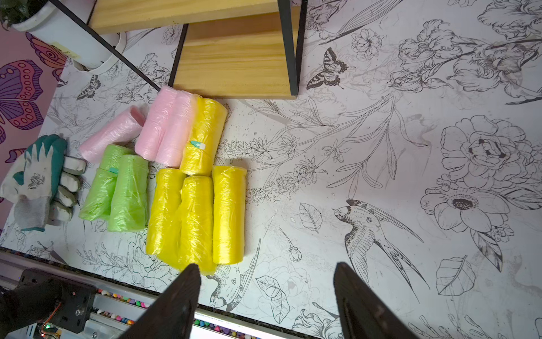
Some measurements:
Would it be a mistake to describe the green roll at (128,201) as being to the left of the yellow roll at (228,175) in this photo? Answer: no
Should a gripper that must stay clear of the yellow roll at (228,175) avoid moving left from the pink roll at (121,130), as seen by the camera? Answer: no
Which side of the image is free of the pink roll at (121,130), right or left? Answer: right
